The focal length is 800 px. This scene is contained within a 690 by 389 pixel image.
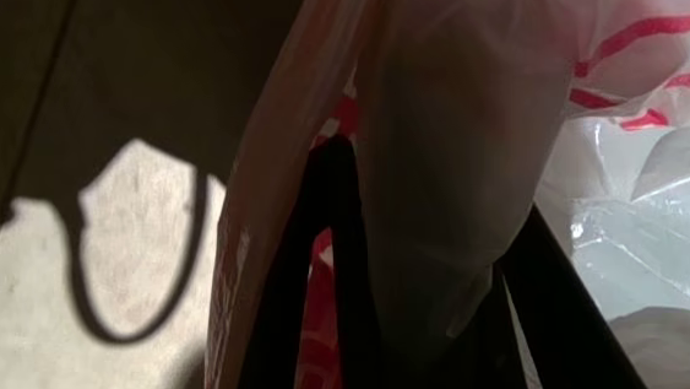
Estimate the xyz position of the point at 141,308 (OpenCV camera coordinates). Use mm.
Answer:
(-98, 54, 383)

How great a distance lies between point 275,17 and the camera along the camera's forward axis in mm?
361

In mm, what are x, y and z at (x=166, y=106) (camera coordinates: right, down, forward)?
(-81, -40, 360)

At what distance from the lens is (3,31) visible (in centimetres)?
33.6

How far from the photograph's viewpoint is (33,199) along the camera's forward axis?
0.356 meters

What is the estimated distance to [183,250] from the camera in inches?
14.95

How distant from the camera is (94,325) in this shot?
1.244 ft

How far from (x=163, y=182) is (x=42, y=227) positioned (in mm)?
58

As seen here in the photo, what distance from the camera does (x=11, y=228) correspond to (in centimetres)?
35.7

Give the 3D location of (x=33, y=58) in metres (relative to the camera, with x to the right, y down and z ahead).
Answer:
(-0.134, -0.059, 0.341)

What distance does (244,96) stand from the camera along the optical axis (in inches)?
14.45

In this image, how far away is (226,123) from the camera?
1.212 ft

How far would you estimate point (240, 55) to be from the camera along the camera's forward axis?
363 millimetres

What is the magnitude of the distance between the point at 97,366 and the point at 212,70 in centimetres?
15.3
